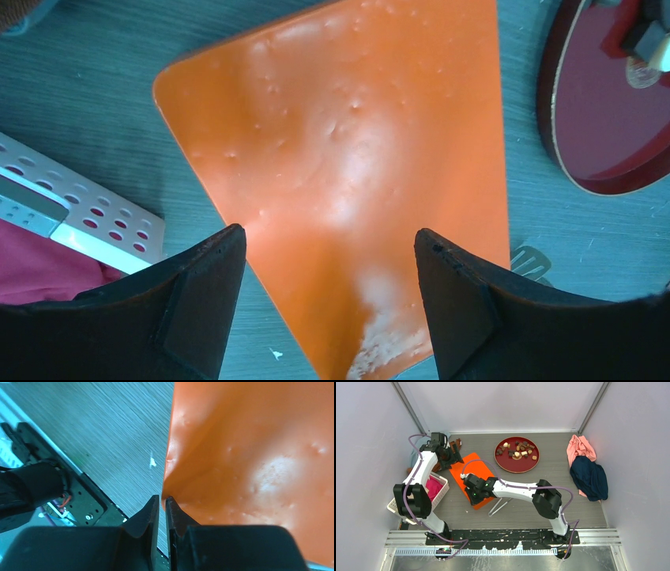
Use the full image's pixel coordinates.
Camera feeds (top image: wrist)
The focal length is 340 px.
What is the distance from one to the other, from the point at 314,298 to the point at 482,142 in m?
0.16

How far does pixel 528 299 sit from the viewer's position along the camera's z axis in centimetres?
6.7

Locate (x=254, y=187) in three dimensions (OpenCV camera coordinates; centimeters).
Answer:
(-4.7, -0.3, 20.0)

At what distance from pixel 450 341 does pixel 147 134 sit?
0.23m

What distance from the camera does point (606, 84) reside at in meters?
0.34

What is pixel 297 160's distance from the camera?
0.20 meters

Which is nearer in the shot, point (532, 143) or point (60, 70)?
point (60, 70)

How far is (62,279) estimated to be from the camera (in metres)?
0.19

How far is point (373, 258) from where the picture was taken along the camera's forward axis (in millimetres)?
250

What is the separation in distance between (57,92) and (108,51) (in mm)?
41

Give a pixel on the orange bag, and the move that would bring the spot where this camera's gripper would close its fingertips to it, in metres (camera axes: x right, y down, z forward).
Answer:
[347,158], offset (0.010, -0.038, 0.062)

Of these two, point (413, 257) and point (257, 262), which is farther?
point (413, 257)

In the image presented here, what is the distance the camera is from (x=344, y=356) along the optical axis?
28.2cm

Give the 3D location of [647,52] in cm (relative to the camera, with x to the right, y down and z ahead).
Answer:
(29.2, -13.0, 31.6)

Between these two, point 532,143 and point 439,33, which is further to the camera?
point 532,143

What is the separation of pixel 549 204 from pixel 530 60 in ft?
0.59

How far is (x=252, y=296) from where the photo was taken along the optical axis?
320 mm

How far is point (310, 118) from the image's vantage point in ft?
0.64
